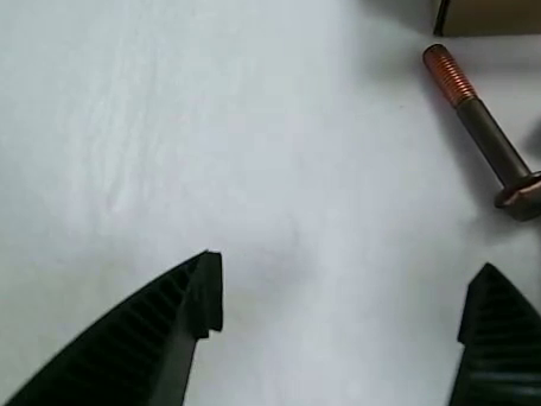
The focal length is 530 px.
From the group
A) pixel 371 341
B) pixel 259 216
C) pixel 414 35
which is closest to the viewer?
pixel 371 341

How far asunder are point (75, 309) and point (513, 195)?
0.157 meters

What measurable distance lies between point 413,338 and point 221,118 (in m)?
0.112

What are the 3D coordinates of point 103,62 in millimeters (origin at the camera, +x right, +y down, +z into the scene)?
(-75, -64, 238)

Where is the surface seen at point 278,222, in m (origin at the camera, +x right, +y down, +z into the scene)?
(0.003, 0.007, 0.199)

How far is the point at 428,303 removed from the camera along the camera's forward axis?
0.183 meters

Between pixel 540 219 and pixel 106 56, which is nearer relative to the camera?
pixel 540 219

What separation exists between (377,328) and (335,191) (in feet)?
0.169

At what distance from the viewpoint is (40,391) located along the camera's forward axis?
0.086 metres

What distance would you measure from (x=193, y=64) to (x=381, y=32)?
8.1 cm

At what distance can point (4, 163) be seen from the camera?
22.2 centimetres

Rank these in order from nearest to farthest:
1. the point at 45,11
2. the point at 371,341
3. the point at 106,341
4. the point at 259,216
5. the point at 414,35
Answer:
the point at 106,341, the point at 371,341, the point at 259,216, the point at 414,35, the point at 45,11

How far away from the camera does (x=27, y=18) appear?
25.3cm

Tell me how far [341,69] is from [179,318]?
14.8 cm

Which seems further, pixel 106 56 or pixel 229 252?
pixel 106 56

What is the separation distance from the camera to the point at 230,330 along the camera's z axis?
18.6 cm

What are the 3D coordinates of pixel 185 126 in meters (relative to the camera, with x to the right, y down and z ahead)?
(-0.035, -0.032, 0.220)

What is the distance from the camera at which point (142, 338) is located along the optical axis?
10.1 centimetres

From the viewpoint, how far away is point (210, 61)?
0.760 ft

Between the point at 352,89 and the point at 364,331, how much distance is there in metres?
0.096

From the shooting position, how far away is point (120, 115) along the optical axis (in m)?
0.225

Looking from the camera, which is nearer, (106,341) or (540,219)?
(106,341)

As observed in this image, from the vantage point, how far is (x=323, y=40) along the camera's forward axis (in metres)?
0.229
